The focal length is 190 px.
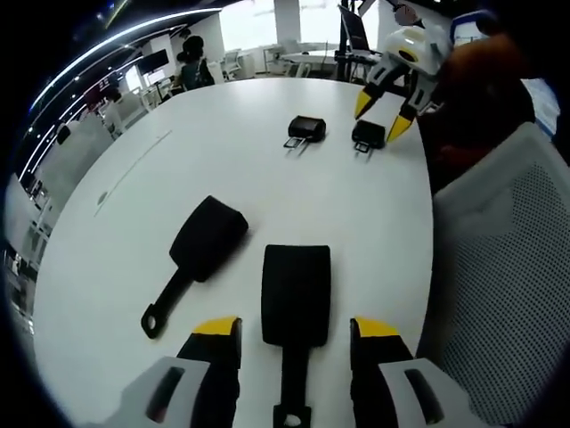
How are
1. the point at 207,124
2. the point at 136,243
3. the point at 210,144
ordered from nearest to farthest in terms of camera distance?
the point at 136,243 < the point at 210,144 < the point at 207,124

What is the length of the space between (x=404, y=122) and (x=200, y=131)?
1.254 feet

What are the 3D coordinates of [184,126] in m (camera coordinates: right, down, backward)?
(-0.278, -0.260, -0.369)

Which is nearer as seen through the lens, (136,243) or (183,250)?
(183,250)

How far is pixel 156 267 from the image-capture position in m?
0.169

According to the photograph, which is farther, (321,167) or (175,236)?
(321,167)

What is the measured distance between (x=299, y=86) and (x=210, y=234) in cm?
53.1

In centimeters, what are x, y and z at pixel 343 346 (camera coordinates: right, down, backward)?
(3.8, 9.2, -12.4)

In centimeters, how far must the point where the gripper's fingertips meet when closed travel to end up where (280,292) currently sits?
2.1

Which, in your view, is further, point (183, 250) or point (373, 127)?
point (373, 127)

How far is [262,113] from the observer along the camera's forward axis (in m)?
0.343

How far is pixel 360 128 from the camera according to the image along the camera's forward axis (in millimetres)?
246

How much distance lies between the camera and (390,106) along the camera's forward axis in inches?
14.31

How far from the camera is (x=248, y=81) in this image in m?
0.569

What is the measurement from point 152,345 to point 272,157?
0.274m

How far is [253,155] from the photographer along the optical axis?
0.839 ft

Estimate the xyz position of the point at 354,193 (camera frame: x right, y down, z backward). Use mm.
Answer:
(69, -39, -204)

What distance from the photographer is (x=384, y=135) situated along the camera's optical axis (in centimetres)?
24.8

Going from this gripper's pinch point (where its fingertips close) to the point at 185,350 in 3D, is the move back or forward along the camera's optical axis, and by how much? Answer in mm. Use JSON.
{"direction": "back", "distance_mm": 55}

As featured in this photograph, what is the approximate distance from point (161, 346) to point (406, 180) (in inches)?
13.42

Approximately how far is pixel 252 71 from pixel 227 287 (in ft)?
14.633

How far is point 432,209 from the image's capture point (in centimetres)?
18.7

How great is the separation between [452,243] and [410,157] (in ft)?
0.512

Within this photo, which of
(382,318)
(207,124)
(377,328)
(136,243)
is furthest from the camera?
(207,124)

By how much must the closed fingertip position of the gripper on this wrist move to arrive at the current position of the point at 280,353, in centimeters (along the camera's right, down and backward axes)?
(-1.4, 3.8, -0.8)

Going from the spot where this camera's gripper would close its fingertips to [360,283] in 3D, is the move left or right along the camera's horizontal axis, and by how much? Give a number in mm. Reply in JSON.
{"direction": "right", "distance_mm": 53}

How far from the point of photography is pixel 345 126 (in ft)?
0.962
